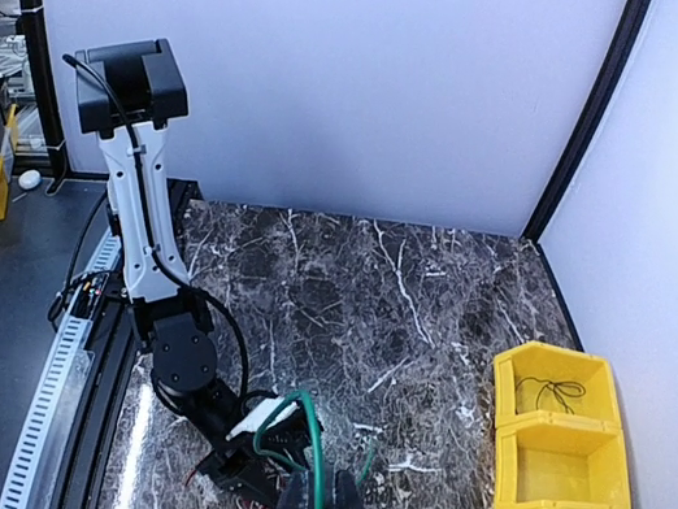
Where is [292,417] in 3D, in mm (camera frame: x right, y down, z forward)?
(-39, 139, 362)

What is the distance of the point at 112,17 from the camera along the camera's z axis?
0.600 m

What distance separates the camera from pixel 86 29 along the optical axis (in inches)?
23.85

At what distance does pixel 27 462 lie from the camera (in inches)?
15.94

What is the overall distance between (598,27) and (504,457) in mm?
709

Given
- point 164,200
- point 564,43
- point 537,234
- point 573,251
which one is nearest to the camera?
point 164,200

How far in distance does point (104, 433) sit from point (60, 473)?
79 mm

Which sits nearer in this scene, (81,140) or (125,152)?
(125,152)

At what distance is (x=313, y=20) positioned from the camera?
25.06 inches

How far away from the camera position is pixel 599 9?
602 mm

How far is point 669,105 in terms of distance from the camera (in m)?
0.542

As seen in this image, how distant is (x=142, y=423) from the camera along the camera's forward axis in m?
0.486

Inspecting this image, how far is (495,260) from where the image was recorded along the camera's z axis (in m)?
0.824

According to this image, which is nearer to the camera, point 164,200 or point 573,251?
point 164,200

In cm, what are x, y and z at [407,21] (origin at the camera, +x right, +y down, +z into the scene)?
(11.2, -37.1, 64.0)

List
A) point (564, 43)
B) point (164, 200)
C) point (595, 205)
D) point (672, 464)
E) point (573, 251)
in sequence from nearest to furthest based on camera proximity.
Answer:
point (164, 200) < point (672, 464) < point (564, 43) < point (595, 205) < point (573, 251)

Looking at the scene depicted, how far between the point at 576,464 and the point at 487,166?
0.564m

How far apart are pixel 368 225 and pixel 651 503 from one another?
684 millimetres

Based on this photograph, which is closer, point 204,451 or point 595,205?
point 204,451

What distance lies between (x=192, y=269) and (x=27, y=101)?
0.841m

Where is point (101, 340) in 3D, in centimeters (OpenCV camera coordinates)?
(-33.2, 12.1, 55.7)

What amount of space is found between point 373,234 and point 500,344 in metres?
0.303

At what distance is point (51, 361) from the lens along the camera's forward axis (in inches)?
20.08
